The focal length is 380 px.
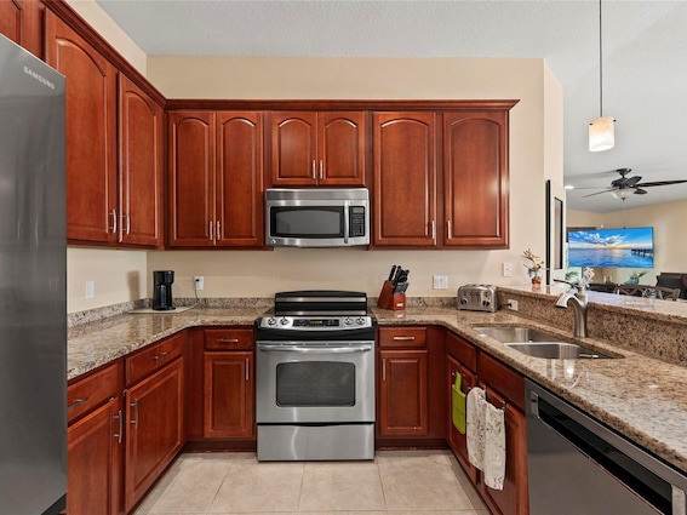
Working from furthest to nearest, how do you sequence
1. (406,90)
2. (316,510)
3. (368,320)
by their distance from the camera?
(406,90) > (368,320) > (316,510)

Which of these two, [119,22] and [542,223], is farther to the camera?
[542,223]

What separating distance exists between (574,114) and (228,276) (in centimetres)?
388

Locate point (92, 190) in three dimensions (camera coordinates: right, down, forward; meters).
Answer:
(-1.24, -0.33, 1.88)

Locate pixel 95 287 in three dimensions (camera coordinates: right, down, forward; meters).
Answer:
(-1.52, 0.19, 2.34)

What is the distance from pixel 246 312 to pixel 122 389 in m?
1.15

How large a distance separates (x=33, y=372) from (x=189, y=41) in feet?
8.90

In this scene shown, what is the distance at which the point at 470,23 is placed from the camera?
8.63ft

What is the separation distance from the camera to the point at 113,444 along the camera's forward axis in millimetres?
1633

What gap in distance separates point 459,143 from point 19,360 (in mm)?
2672

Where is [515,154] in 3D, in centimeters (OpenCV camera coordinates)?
(137, -82, 308)

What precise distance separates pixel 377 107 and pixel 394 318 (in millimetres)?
1490

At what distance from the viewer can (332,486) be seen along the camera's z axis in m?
2.14

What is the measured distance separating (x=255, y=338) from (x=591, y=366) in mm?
1804

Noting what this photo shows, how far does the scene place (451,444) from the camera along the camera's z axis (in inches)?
93.7

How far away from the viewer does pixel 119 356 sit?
1.63 meters

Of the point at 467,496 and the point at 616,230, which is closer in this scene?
the point at 467,496

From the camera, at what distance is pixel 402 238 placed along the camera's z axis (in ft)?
9.06

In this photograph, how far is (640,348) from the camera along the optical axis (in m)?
1.60

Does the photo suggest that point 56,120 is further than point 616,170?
No

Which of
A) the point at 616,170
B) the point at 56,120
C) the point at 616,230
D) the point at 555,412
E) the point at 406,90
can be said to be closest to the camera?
the point at 56,120

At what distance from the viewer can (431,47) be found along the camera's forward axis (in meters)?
2.92

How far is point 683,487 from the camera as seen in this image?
2.58 feet
